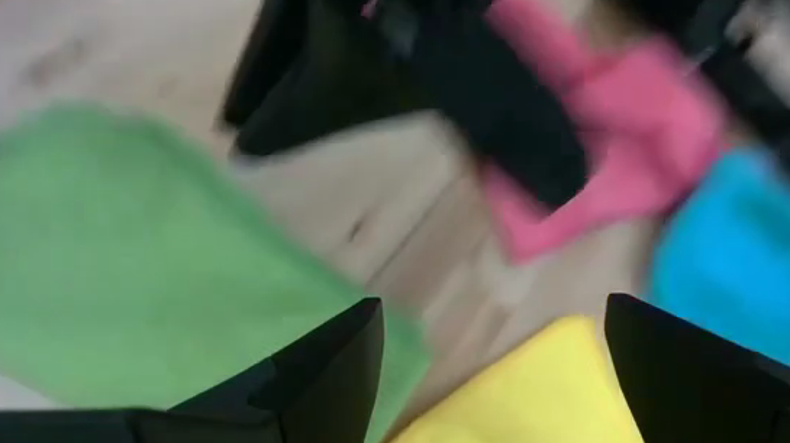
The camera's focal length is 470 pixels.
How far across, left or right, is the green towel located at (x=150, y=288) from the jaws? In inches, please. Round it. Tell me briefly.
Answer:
Maybe 5 in left.
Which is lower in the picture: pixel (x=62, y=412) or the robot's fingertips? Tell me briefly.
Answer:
Pixel (x=62, y=412) is lower in the picture.
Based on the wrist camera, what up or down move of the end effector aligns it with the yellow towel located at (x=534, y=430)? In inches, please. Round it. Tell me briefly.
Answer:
Just 5 in down.
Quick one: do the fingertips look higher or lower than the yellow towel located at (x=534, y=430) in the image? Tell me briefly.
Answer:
The fingertips are higher in the image.
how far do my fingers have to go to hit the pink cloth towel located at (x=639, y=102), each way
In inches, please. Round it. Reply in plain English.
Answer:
5 in right, 1 in up and 10 in forward in the hand's frame.
